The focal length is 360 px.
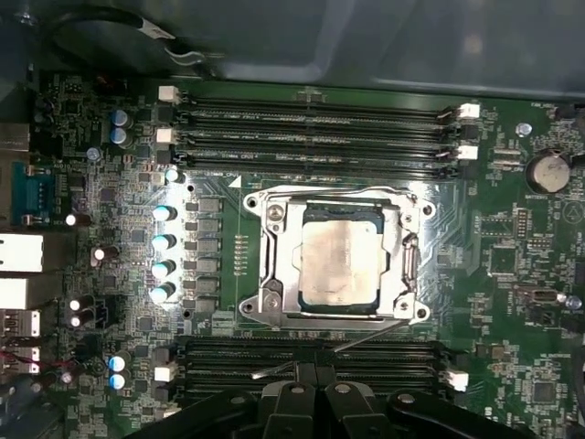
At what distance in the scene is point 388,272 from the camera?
19.1 cm

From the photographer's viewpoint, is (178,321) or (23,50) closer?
(23,50)

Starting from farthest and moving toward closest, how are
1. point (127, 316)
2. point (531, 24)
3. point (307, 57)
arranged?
point (127, 316)
point (307, 57)
point (531, 24)

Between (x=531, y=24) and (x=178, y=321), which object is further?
(x=178, y=321)

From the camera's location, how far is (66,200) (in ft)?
0.62

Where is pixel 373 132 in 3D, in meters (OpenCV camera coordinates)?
(0.044, -0.049, 0.192)

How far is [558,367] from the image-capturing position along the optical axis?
20.5 centimetres

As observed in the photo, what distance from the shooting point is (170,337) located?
0.19m

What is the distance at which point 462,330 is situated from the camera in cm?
20.1

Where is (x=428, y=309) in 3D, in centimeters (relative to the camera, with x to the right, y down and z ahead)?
(7.5, 4.6, 19.8)

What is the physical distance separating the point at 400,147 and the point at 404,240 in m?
0.05

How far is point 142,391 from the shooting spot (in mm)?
192

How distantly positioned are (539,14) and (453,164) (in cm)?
7.7

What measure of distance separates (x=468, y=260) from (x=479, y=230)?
17 mm

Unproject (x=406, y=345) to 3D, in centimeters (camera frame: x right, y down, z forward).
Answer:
(6.3, 6.6, 19.7)

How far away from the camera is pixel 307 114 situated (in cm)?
19.0

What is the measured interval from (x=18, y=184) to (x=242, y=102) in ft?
0.39

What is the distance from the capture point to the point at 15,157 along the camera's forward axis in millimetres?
177

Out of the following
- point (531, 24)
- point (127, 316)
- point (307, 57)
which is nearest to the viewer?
point (531, 24)

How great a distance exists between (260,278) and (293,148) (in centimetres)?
7.0

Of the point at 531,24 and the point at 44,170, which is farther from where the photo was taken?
the point at 44,170

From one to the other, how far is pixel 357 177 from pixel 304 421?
0.13 m

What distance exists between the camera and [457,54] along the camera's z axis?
6.06 inches
